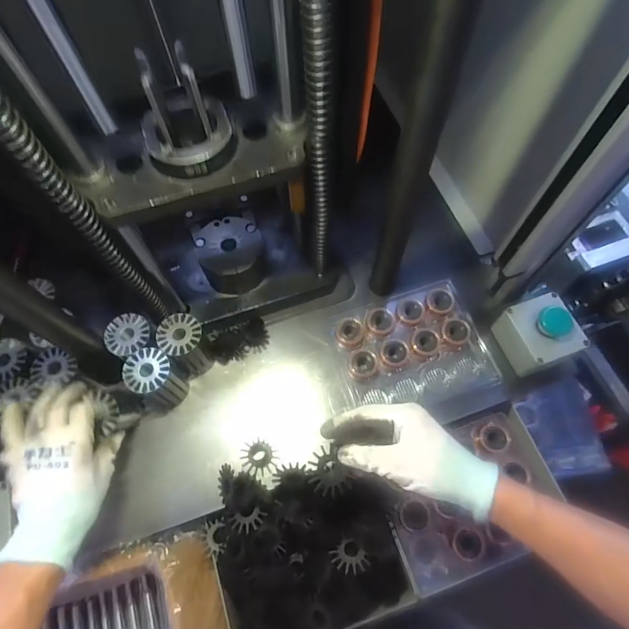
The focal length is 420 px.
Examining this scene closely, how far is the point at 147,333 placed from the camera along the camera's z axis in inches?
19.91

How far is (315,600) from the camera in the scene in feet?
1.532

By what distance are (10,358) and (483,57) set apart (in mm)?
672

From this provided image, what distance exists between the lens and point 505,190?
55.9cm

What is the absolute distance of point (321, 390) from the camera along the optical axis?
0.552 m

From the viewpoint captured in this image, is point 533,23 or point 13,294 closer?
point 13,294

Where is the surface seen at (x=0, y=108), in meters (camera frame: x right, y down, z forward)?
(-0.200, -0.131, 0.268)

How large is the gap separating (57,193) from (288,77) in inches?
8.27

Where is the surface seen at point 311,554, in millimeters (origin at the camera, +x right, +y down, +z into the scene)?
(-4, 276, 483)

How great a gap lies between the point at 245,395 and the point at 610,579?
401 millimetres

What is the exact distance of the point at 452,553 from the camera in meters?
0.497

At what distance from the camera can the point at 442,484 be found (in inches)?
14.27

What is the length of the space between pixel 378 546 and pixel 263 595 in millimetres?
142

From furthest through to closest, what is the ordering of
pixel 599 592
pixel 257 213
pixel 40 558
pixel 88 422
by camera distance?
pixel 257 213, pixel 88 422, pixel 40 558, pixel 599 592

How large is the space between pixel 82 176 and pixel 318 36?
23.3cm

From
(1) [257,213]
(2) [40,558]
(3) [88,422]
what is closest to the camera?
(2) [40,558]

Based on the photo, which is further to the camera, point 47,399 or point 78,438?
point 47,399

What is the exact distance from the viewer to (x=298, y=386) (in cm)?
55.6

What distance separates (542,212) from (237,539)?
1.582ft

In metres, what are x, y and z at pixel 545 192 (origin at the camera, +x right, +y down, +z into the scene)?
(0.224, -0.118, 0.407)

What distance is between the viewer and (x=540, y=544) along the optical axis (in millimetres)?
345

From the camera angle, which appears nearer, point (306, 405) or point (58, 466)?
point (58, 466)

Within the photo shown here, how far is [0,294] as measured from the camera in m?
0.354
